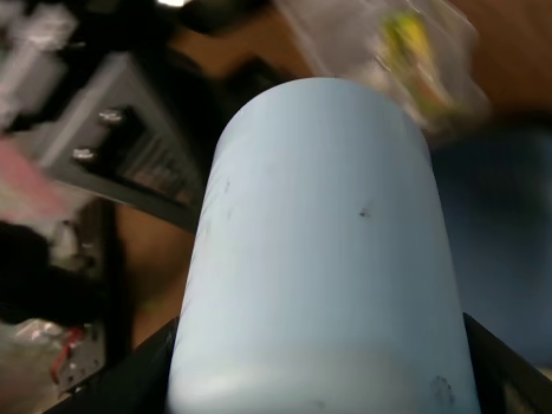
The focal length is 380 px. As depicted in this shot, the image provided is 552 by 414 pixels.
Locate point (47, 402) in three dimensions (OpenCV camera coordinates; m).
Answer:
(-0.983, 0.849, 1.748)

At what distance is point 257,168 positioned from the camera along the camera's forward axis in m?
0.086

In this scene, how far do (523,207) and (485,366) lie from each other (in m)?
0.298

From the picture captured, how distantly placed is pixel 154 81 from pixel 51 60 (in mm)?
38

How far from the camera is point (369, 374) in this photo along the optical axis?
0.060m

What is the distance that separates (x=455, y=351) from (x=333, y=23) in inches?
23.61

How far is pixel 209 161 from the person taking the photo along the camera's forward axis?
169 mm

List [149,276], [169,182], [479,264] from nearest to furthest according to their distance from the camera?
[169,182]
[479,264]
[149,276]

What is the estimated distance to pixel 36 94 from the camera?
0.162 m

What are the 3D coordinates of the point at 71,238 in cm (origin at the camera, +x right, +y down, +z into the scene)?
(-29.3, 4.5, 58.1)

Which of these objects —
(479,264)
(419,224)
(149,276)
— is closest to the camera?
(419,224)

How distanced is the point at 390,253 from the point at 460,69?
0.363m

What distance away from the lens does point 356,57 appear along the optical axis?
1.695 feet

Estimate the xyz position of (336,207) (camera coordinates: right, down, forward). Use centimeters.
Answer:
(1.2, 0.0, 7.6)

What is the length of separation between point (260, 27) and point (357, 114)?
2.088ft

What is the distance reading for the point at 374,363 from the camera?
61 millimetres

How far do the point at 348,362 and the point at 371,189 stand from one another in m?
0.036

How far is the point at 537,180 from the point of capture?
0.305m

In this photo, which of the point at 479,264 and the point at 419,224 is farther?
the point at 479,264

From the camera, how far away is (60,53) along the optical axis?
0.153 m

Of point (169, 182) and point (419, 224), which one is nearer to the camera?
point (419, 224)

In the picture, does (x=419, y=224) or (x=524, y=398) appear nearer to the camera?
(x=524, y=398)

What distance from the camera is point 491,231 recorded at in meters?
0.318
